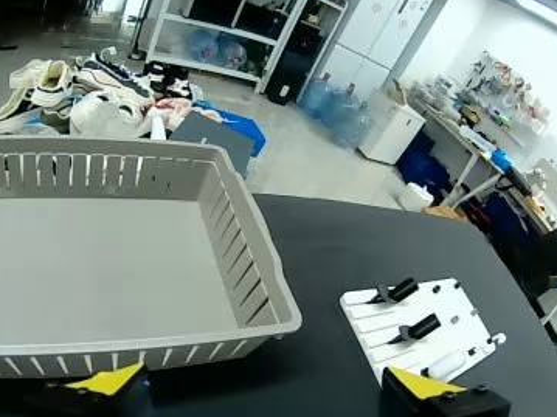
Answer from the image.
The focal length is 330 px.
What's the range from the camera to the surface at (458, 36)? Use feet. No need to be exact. 10ft
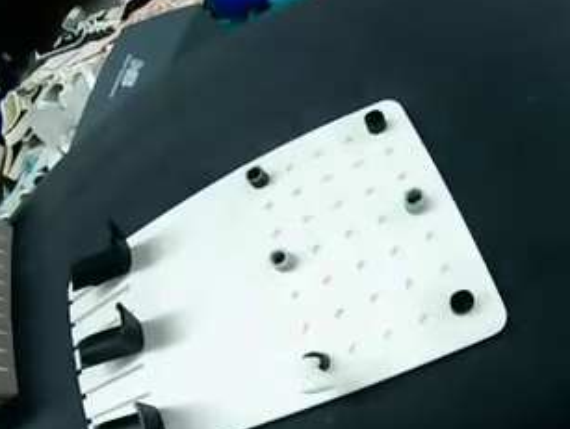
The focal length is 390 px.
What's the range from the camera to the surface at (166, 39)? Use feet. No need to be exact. 2ft
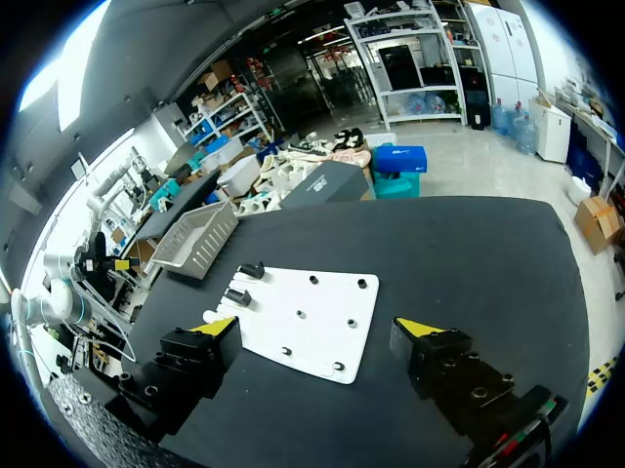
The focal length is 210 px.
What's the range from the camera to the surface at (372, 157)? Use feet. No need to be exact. 4ft
